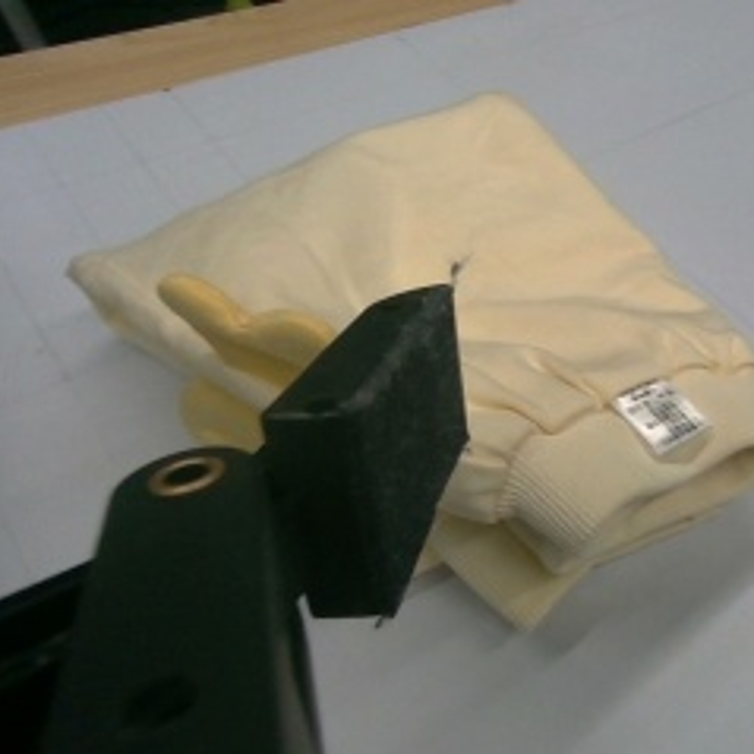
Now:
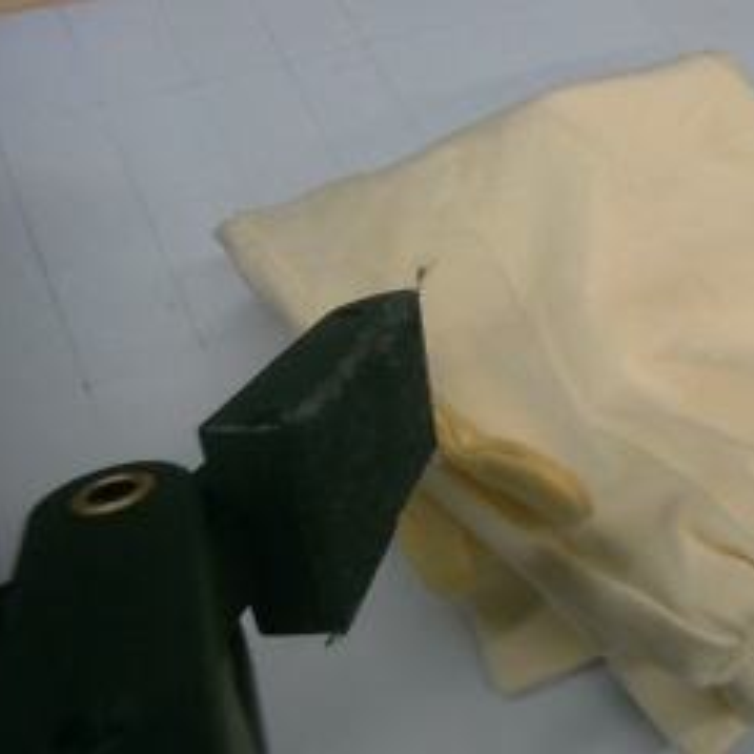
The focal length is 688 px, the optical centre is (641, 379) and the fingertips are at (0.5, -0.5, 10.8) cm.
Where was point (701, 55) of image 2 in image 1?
[483, 94]
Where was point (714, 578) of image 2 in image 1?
[484, 423]
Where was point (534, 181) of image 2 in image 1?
[339, 191]
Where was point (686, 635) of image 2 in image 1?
[465, 465]
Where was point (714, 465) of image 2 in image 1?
[493, 358]
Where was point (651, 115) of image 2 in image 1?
[442, 139]
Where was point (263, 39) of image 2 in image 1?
[122, 147]
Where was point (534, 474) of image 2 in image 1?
[296, 326]
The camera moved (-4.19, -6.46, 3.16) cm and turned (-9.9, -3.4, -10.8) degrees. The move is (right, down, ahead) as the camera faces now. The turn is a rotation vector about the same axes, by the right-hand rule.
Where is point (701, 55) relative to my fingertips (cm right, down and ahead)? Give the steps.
In image 1: (483, 94)
Lens distortion: small
With the camera's turn undone = (483, 94) rotated by (9.9, 3.4, 10.8) degrees = (585, -77)
Shift in y = -77 - 55 = -132 px
Pixels from centre = -77 - 379 = -456 px
Depth = (focal length * move down - pixels from centre * move ahead) / shift = (688 * (-6.46) - (-456) * 3.16) / (-132) = (-4444.48 - (-1440.96)) / (-132) = -3003.52 / (-132) = 22.8 cm
Right of the camera = (x - centre x) * depth / focal length = (701 - 641) * 22.8 / 688 = 2.0 cm
Down from the camera = (y - centre y) * depth / focal length = (55 - 379) * 22.8 / 688 = -10.7 cm
Offset = (right, down, depth) - fingertips = (2.0, -10.7, 22.8) - (0.5, -0.5, 10.8) = (1.5, -10.2, 12.0) cm
Is that point where the fingertips would close? no
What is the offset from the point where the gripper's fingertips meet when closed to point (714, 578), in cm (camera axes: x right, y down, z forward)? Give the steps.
In image 1: (484, 423)
Lens distortion: small
With the camera's turn undone = (484, 423) rotated by (9.9, 3.4, 10.8) degrees = (531, 278)
Shift in y = 278 - 578 = -300 px
Pixels from centre = 278 - 379 = -101 px
Depth = (focal length * move down - pixels from centre * move ahead) / shift = (688 * (-6.46) - (-101) * 3.16) / (-300) = (-4444.48 - (-319.16)) / (-300) = -4125.32 / (-300) = 13.8 cm
Right of the camera = (x - centre x) * depth / focal length = (714 - 641) * 13.8 / 688 = 1.5 cm
Down from the camera = (y - centre y) * depth / focal length = (578 - 379) * 13.8 / 688 = 4.0 cm
Offset = (right, down, depth) - fingertips = (1.5, 4.0, 13.8) - (0.5, -0.5, 10.8) = (1.0, 4.5, 3.0) cm
Is that point where the fingertips would close? no
